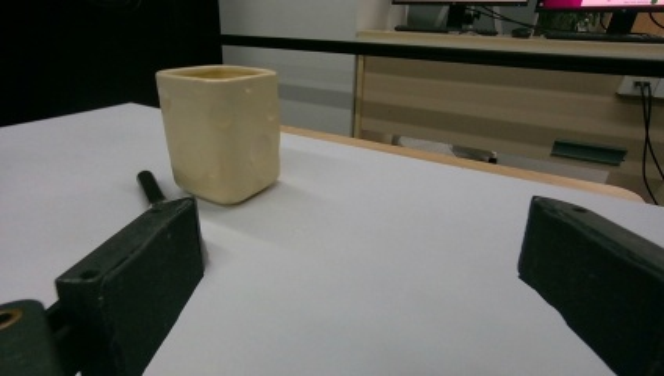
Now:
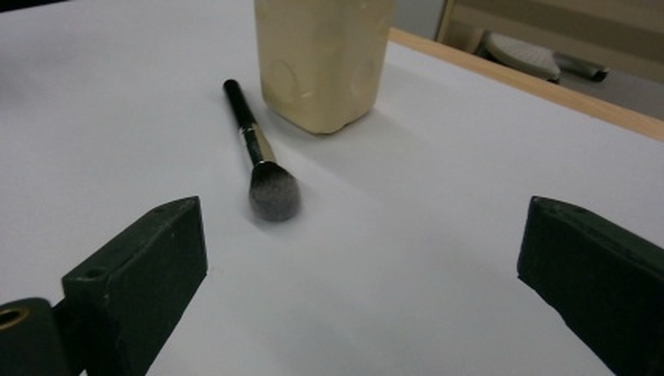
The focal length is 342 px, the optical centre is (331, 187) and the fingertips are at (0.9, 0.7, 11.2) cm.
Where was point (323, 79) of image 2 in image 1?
[222, 151]
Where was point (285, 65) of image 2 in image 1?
[189, 145]
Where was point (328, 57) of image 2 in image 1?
[224, 134]
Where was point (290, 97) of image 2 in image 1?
[198, 174]
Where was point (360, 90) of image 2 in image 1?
[261, 160]
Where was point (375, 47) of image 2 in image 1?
[267, 124]
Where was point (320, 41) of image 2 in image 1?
[214, 121]
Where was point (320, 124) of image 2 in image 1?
[227, 194]
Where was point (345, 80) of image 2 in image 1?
[243, 152]
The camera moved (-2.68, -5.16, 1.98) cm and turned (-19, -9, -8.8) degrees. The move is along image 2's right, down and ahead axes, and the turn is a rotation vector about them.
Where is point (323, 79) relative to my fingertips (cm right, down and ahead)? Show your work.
Same point in image 1: (222, 151)
Lens distortion: small
Without the rotation = (222, 151) rotated by (19, 9, 8.8) degrees = (287, 18)
Disparity in y = 18 - 79 = -61 px
Pixels from centre = 18 - 187 = -169 px
Depth = (focal length × move down - pixels from centre × move ahead) / disparity = (342 × (-5.16) - (-169) × 1.98) / (-61) = (-1764.72 - (-334.62)) / (-61) = -1430.1 / (-61) = 23.4 cm
Right of the camera = (x - centre x) × depth / focal length = (323 - 331) × 23.4 / 342 = -0.5 cm
Down from the camera = (y - centre y) × depth / focal length = (79 - 187) × 23.4 / 342 = -7.4 cm
Offset = (right, down, depth) - fingertips = (-0.5, -7.4, 23.4) - (0.9, 0.7, 11.2) = (-1.4, -8.1, 12.2) cm
Between the fingers? no
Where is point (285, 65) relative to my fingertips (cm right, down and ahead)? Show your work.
Same point in image 1: (189, 145)
Lens distortion: small
Without the rotation = (189, 145) rotated by (19, 9, 8.8) degrees = (254, 7)
Disparity in y = 7 - 65 = -58 px
Pixels from centre = 7 - 187 = -180 px
Depth = (focal length × move down - pixels from centre × move ahead) / disparity = (342 × (-5.16) - (-180) × 1.98) / (-58) = (-1764.72 - (-356.4)) / (-58) = -1408.32 / (-58) = 24.3 cm
Right of the camera = (x - centre x) × depth / focal length = (285 - 331) × 24.3 / 342 = -3.3 cm
Down from the camera = (y - centre y) × depth / focal length = (65 - 187) × 24.3 / 342 = -8.7 cm
Offset = (right, down, depth) - fingertips = (-3.3, -8.7, 24.3) - (0.9, 0.7, 11.2) = (-4.2, -9.4, 13.1) cm
Between the fingers? no
